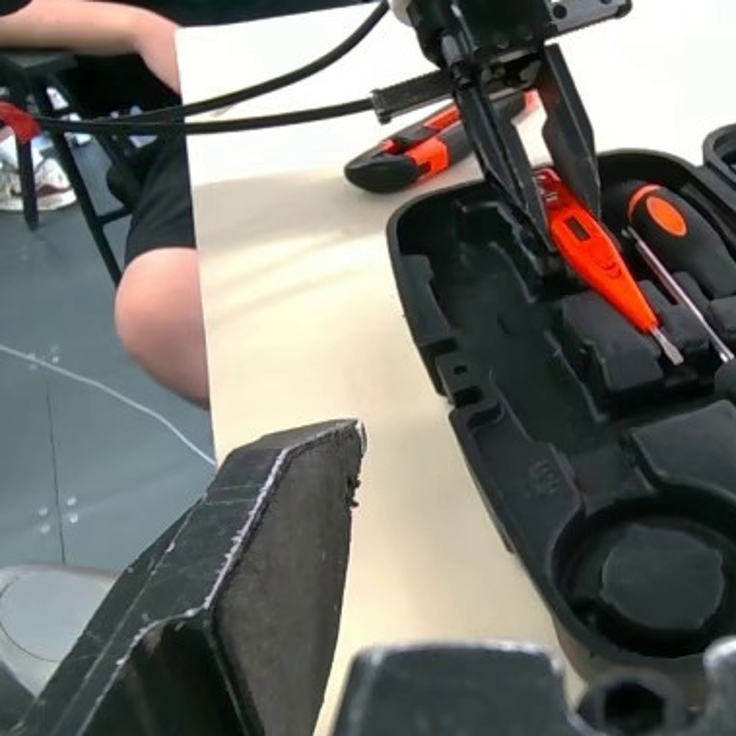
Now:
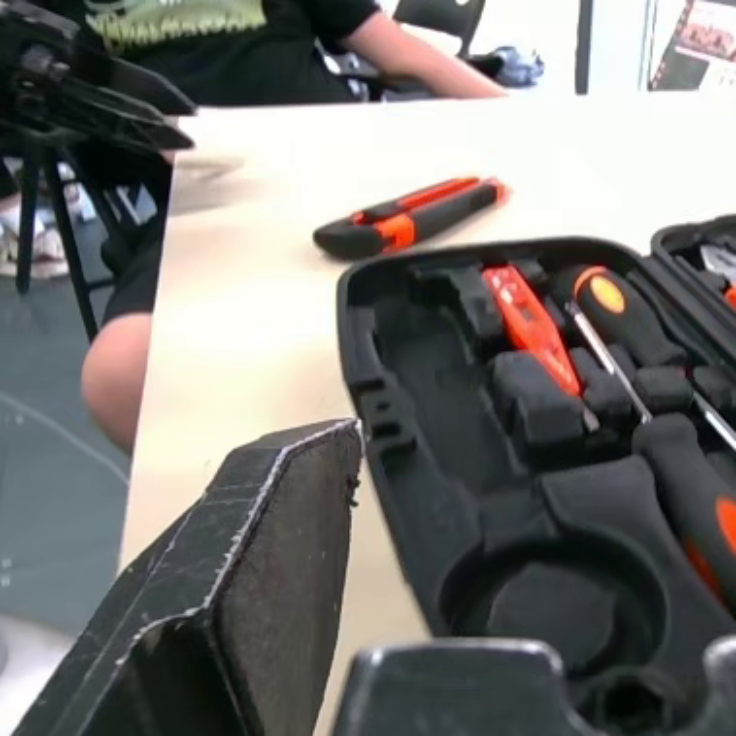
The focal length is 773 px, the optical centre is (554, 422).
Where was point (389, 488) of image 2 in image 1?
[481, 458]
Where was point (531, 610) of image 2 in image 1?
[640, 574]
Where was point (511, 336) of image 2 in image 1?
[572, 272]
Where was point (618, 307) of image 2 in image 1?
[679, 230]
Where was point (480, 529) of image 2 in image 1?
[579, 493]
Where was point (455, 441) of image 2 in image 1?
[531, 393]
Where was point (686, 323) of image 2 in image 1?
out of view
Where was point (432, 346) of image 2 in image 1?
[489, 288]
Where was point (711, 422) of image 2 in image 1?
out of view
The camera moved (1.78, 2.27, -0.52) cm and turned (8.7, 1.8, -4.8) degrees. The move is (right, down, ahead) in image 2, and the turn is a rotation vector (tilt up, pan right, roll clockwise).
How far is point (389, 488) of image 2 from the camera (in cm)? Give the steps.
In image 1: (481, 458)
Lens distortion: small
Without the rotation = (481, 458) rotated by (-8.7, -1.8, 4.8) degrees = (447, 570)
Parallax in y = 570 - 488 = 82 px
Pixels from centre = 570 - 422 = 148 px
Depth = (focal length * move down - pixels from centre * move ahead) / parallax = (773 * 2.27 - 148 * (-0.52)) / 82 = (1754.71 - (-76.96)) / 82 = 1831.67 / 82 = 22.3 cm
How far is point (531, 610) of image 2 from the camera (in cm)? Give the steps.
In image 1: (640, 574)
Lens distortion: small
Without the rotation = (640, 574) rotated by (-8.7, -1.8, 4.8) degrees = (600, 706)
Parallax in y = 706 - 610 = 96 px
Pixels from centre = 706 - 422 = 284 px
Depth = (focal length * move down - pixels from centre * move ahead) / parallax = (773 * 2.27 - 284 * (-0.52)) / 96 = (1754.71 - (-147.68)) / 96 = 1902.39 / 96 = 19.8 cm
